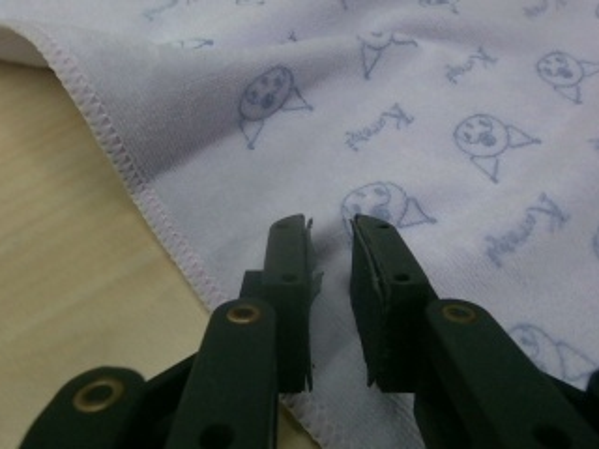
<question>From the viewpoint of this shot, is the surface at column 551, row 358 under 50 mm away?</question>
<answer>No</answer>
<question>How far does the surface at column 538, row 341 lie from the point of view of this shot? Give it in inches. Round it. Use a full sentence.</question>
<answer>The range from the camera to the surface at column 538, row 341 is 4 in.</answer>
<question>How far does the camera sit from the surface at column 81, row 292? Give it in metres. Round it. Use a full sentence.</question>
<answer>Measured from the camera, the surface at column 81, row 292 is 0.11 m away.</answer>
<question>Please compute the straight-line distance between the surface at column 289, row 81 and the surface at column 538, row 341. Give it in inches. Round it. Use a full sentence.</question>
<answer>In the real scene, the surface at column 289, row 81 and the surface at column 538, row 341 are separated by 4 in, point to point.</answer>
